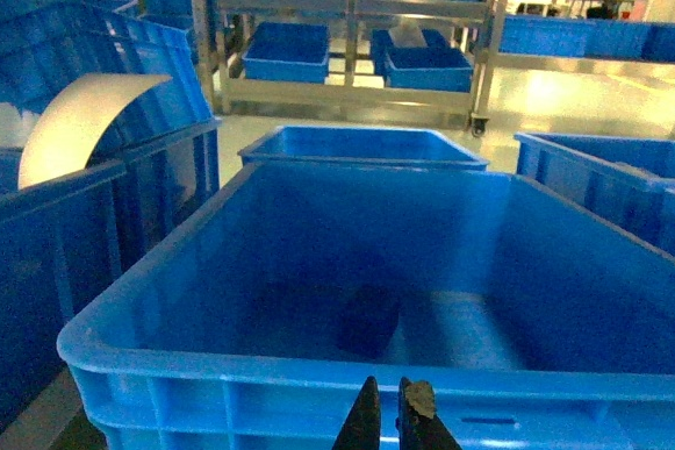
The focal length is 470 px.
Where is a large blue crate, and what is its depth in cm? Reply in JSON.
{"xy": [320, 144], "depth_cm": 97.0}
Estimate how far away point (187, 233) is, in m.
0.293
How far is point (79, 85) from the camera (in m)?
0.506
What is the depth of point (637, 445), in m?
0.174
